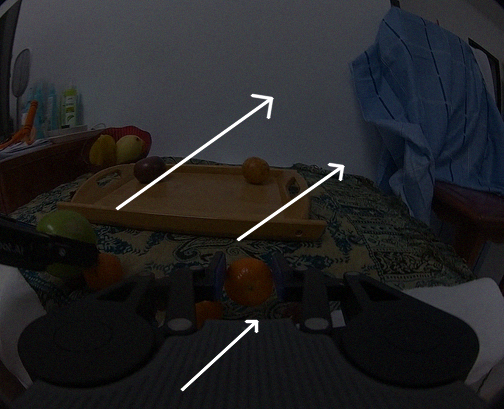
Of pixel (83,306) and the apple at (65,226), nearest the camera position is pixel (83,306).
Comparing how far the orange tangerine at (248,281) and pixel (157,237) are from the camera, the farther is pixel (157,237).
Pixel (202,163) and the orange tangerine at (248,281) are 473 mm apart.
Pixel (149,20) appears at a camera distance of 619 mm.
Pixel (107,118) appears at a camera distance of 757 mm.
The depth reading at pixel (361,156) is 745 mm.
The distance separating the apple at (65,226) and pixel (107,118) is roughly 826 mm.
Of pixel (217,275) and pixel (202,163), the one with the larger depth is pixel (202,163).
